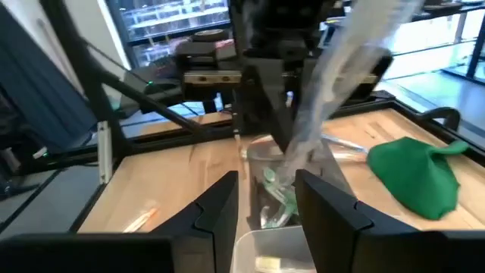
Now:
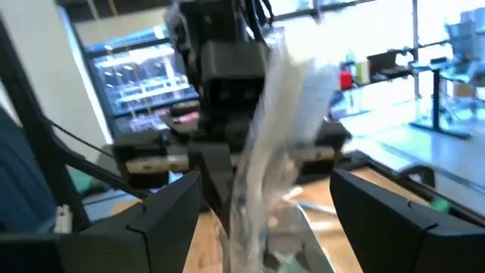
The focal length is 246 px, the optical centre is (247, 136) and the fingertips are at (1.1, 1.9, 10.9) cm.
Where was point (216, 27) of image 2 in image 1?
out of view
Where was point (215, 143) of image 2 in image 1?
[269, 58]
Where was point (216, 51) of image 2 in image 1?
out of view
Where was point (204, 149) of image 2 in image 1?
[259, 62]
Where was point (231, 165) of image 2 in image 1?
[283, 80]
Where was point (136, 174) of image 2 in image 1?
[192, 84]
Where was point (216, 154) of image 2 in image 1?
[270, 68]
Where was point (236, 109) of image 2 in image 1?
[287, 27]
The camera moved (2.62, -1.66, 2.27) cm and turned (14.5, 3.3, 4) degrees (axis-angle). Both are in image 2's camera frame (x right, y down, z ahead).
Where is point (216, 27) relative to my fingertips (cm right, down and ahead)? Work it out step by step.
Same point in image 1: out of view, so can't triangulate
Depth ≈ 21.3 cm
Right of the camera = (x - centre x) · depth / focal length = (216 - 247) · 21.3 / 246 = -2.7 cm
Down from the camera = (y - centre y) · depth / focal length = (27 - 136) · 21.3 / 246 = -9.4 cm
Offset = (right, down, depth) - fingertips = (-2.7, -9.4, 21.3) - (1.1, 1.9, 10.9) = (-3.8, -11.3, 10.4) cm
Is that point where the fingertips would close? no
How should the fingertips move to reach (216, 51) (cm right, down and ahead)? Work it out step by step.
Same point in image 1: out of view, so can't triangulate
Depth ≈ 17.2 cm
Right of the camera = (x - centre x) · depth / focal length = (216 - 247) · 17.2 / 246 = -2.2 cm
Down from the camera = (y - centre y) · depth / focal length = (51 - 136) · 17.2 / 246 = -5.9 cm
Offset = (right, down, depth) - fingertips = (-2.2, -5.9, 17.2) - (1.1, 1.9, 10.9) = (-3.3, -7.8, 6.3) cm
Is that point where the fingertips would close? no
